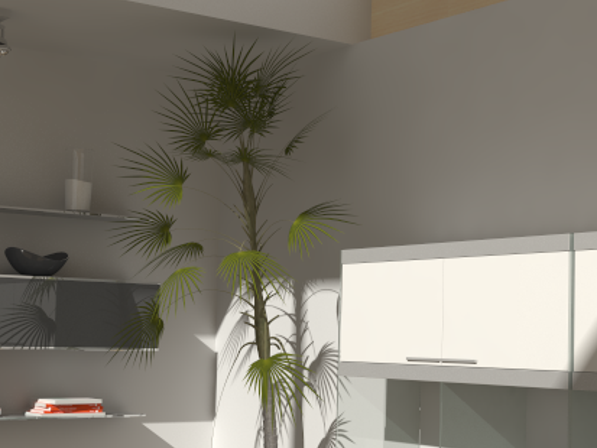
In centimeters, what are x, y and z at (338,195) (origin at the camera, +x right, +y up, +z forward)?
(18, 12, 560)

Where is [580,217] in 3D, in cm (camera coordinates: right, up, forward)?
(98, 2, 438)

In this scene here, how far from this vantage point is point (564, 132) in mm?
4469

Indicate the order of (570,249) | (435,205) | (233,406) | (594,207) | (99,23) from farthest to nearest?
(233,406), (99,23), (435,205), (594,207), (570,249)

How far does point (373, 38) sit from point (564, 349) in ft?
7.24

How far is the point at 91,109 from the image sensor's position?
6105mm

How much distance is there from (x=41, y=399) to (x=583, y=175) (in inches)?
106

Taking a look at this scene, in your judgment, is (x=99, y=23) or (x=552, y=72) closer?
(x=552, y=72)

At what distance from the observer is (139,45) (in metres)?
5.78

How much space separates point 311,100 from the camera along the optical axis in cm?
583

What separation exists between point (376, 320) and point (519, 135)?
2.82 feet

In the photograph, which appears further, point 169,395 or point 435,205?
point 169,395

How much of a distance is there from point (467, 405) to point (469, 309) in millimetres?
369

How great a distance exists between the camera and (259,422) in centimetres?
600

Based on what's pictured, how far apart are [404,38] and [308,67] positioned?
0.70 meters

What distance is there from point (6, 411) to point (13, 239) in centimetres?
76

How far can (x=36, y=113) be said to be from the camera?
19.5 feet

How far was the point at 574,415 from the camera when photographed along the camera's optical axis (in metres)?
3.81

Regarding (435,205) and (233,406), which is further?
(233,406)

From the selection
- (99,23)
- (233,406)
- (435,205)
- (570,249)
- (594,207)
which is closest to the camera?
(570,249)

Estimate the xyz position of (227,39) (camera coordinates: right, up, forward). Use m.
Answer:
(-0.30, 0.80, 5.60)

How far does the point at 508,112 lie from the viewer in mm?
4723

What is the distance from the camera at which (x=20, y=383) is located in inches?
230
